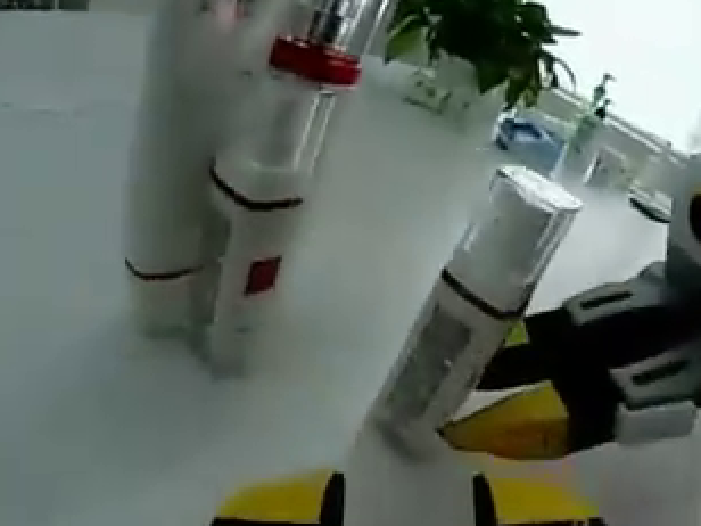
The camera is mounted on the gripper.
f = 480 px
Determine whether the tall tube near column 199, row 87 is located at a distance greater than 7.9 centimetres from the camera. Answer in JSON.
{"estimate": true}

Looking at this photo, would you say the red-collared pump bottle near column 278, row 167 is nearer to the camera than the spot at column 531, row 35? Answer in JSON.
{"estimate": true}

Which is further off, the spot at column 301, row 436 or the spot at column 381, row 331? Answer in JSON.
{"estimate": "spot at column 381, row 331"}

